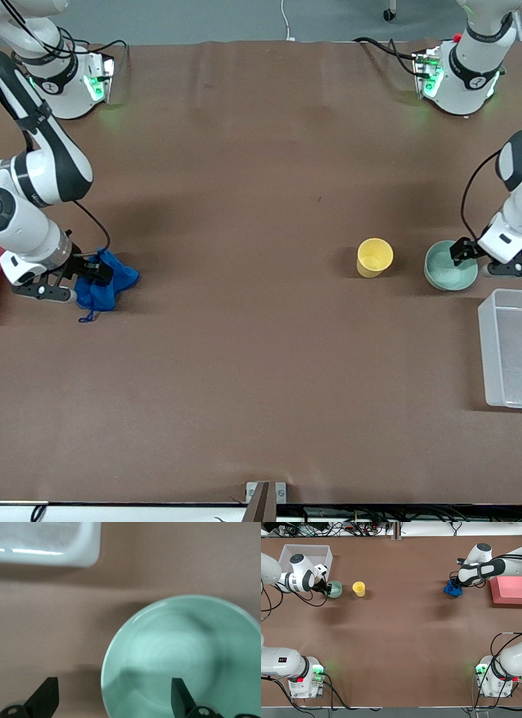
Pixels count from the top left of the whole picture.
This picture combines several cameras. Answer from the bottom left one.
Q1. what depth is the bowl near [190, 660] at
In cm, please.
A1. From where the picture was taken, the bowl near [190, 660] is about 19.0 centimeters away.

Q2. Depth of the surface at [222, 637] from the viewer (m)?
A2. The camera sees the surface at [222, 637] at a depth of 0.181 meters.

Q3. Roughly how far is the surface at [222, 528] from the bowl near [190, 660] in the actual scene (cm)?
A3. Measured in 3D, the distance from the surface at [222, 528] to the bowl near [190, 660] is 11.8 centimeters.

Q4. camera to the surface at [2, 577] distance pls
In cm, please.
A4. The z-distance from the camera to the surface at [2, 577] is 17.2 centimeters.

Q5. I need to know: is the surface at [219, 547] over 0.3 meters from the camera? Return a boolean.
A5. false

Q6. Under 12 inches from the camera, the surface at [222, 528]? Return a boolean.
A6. true

